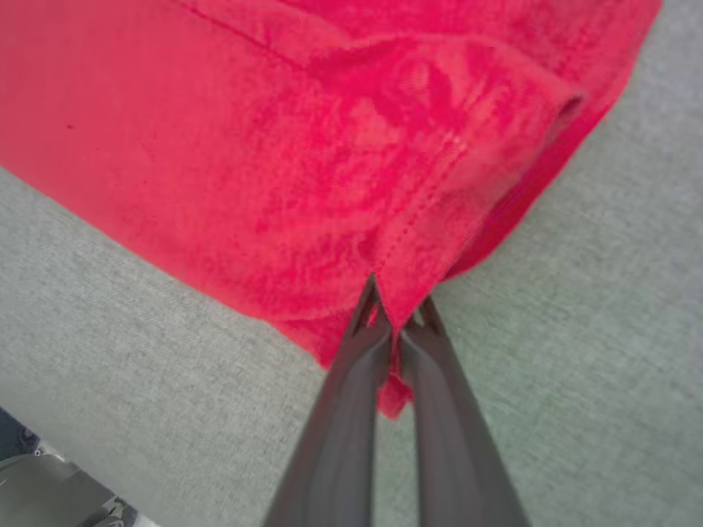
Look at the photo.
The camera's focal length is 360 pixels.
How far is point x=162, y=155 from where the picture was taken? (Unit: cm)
approximately 11.7 centimetres
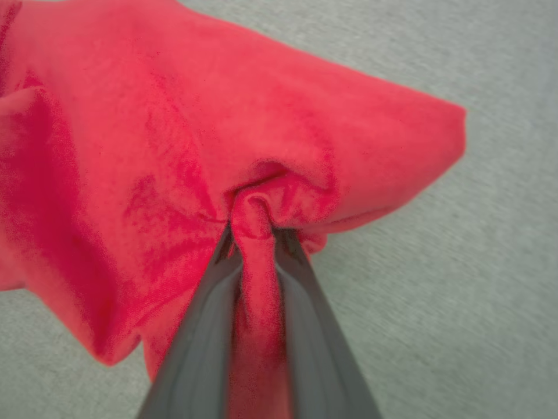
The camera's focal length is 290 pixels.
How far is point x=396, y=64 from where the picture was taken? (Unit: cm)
approximately 16.1 centimetres
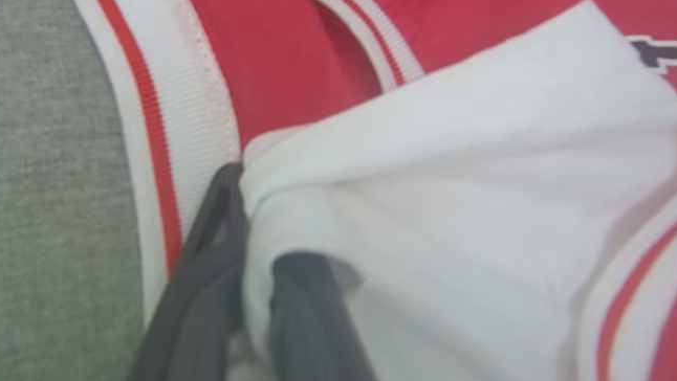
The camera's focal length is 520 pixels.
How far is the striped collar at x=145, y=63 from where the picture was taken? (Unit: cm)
approximately 10.0 centimetres
